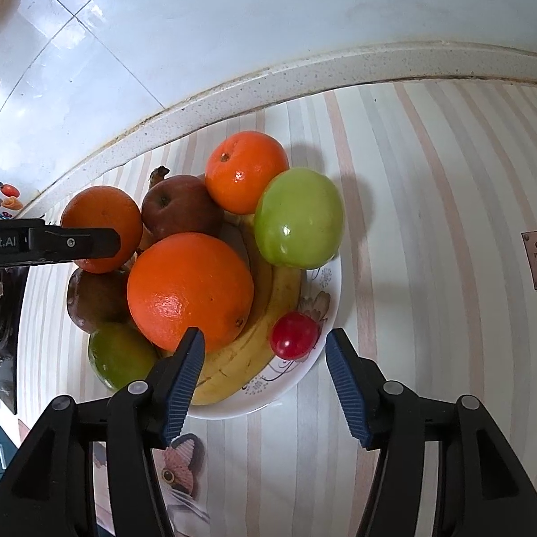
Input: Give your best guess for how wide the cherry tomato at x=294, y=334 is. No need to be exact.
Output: 3 cm wide.
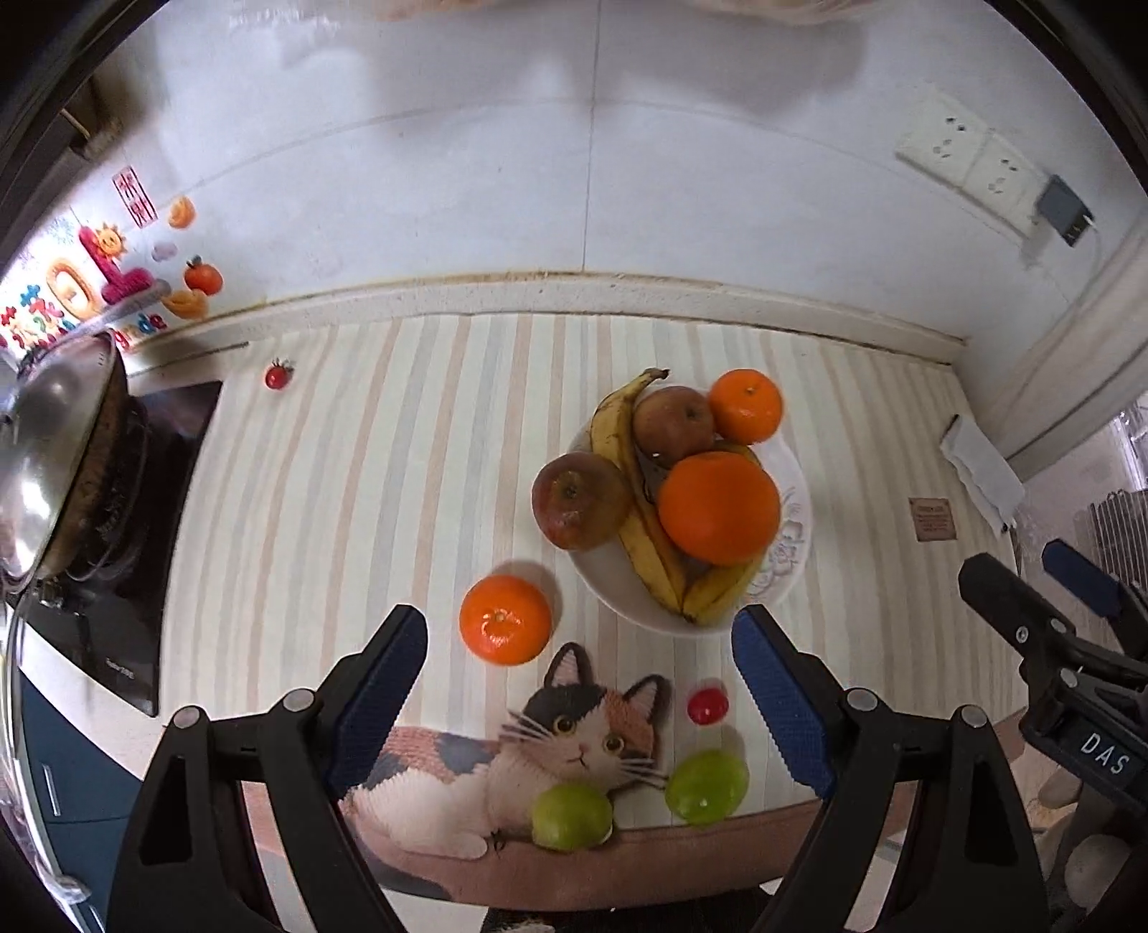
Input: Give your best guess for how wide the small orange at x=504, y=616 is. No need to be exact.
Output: 6 cm wide.
